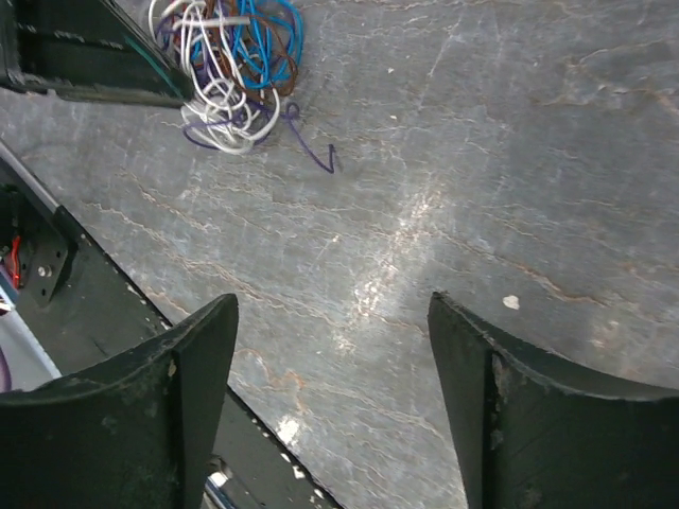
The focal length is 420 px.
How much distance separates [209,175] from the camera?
285 mm

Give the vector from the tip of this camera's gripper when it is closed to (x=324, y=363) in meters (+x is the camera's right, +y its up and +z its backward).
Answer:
(-0.006, -0.044, -0.091)

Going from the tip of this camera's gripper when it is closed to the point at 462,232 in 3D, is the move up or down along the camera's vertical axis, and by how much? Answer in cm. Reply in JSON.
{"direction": "up", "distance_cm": 2.9}

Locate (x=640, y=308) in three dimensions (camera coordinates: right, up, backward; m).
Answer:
(0.126, -0.022, -0.171)

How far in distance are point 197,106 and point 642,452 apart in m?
0.276

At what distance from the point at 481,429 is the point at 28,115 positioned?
485 mm

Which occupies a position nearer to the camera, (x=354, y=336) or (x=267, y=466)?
(x=354, y=336)

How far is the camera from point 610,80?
17.6 cm

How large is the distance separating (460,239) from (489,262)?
0.058ft

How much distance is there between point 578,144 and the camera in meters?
0.182

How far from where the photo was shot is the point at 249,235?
268 mm

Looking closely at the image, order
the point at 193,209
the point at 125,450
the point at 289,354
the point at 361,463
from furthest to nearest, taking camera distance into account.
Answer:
the point at 193,209 > the point at 289,354 > the point at 361,463 > the point at 125,450

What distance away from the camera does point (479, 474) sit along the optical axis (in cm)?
10.3

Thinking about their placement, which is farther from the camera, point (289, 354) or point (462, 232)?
point (289, 354)

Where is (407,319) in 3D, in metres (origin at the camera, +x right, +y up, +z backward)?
(0.037, -0.034, -0.217)

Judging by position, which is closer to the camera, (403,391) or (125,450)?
(125,450)

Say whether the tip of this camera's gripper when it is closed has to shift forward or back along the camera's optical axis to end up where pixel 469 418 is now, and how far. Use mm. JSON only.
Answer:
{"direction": "back", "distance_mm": 40}

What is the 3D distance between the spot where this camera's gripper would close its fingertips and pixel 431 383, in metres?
0.092

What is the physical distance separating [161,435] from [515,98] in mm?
197

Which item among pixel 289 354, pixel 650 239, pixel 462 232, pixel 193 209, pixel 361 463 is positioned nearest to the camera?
pixel 650 239

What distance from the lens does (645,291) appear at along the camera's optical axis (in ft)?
0.557

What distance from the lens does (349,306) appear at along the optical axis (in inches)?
9.20

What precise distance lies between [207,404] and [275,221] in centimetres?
15.6

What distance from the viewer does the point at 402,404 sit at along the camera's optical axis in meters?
0.218

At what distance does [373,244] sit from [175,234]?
156mm

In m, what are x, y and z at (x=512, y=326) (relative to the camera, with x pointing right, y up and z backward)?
(0.082, -0.033, -0.194)

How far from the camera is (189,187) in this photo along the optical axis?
0.294 metres
